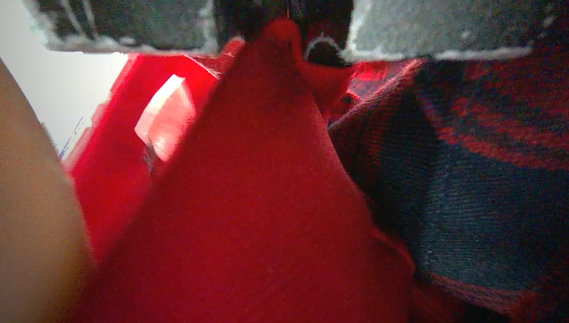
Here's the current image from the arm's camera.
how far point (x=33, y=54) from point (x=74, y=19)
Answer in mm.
556 mm.

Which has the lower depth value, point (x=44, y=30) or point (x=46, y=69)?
Point (x=44, y=30).

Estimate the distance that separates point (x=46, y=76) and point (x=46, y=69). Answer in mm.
9 mm.

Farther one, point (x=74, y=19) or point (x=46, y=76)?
Point (x=46, y=76).

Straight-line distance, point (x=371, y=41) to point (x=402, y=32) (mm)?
3 mm.

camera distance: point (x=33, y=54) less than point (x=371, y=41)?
No.

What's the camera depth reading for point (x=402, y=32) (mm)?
33 mm.

